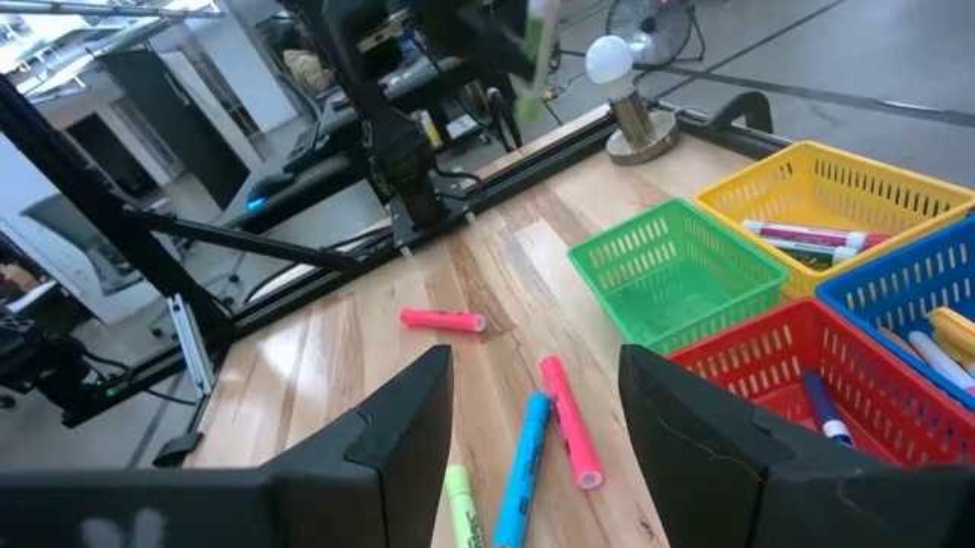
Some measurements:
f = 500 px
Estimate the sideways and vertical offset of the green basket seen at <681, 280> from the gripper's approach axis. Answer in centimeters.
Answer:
right: 15.9 cm; down: 10.2 cm
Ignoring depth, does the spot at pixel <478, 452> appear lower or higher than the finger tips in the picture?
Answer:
lower
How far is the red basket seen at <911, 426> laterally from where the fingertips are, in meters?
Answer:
right: 0.201 m
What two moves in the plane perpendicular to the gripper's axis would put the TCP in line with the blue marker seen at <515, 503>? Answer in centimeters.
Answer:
right: 0.6 cm; down: 19.4 cm
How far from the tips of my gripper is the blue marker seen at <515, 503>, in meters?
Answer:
0.246 m
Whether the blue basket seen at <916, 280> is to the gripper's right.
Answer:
yes
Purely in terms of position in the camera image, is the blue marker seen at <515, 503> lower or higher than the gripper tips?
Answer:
lower
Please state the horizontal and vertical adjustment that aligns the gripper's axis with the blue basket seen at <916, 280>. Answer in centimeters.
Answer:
right: 24.9 cm; down: 5.2 cm
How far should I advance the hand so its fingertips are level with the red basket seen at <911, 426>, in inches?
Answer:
4.2 in
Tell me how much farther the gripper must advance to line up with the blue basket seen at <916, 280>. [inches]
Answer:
7.2 in
